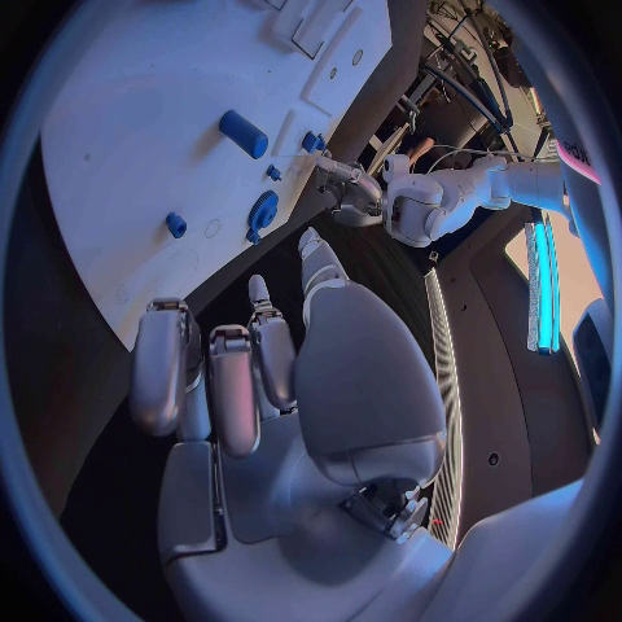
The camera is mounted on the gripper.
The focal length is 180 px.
farthest of the spot at pixel column 254, row 140 and the spot at pixel column 293, row 198 = spot at pixel column 293, row 198
point-to-point distance the spot at pixel column 166, row 224–the spot at pixel column 254, row 140 (metres) = 0.085
sensor-to-spot at pixel column 430, row 271 distance (metres) = 2.556
the spot at pixel column 192, row 233 distance from viewpoint (metres) = 0.160
the spot at pixel column 166, row 224/the spot at pixel column 266, row 157 closer to camera = spot at pixel column 166, row 224
the spot at pixel column 350, row 241 depth from viewpoint (metres) = 1.440
